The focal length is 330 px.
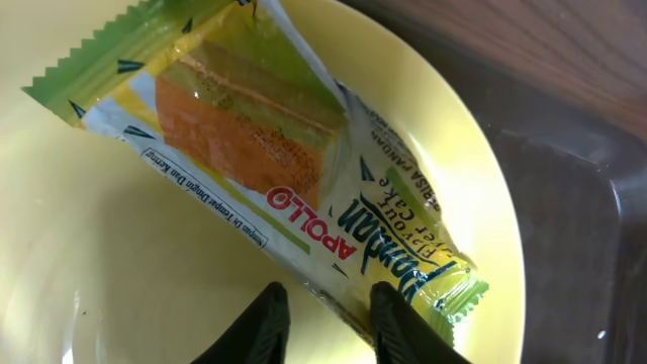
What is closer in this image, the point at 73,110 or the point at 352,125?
the point at 73,110

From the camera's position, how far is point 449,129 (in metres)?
0.104

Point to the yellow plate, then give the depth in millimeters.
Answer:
[120,273], 89 millimeters

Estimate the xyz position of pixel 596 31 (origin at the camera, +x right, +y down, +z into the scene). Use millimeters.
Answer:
(141, -79, 170)

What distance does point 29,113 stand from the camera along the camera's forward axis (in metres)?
0.073

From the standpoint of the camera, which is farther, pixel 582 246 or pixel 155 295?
pixel 582 246

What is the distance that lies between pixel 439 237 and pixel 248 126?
2.57 inches

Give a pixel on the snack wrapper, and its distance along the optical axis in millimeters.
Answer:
(302, 173), 88 millimeters

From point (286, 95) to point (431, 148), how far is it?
49mm

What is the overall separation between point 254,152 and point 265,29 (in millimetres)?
31

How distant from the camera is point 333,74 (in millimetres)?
93

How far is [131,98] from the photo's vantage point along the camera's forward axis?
7.3cm

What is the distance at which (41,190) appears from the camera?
0.259 feet

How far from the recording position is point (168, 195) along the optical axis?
0.092m

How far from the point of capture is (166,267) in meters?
0.093

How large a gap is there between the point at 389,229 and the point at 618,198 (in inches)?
6.11

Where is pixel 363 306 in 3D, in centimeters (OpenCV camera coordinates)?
(1.0, 3.4, 9.0)

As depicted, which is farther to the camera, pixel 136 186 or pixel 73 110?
pixel 136 186

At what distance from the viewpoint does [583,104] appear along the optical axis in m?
0.158
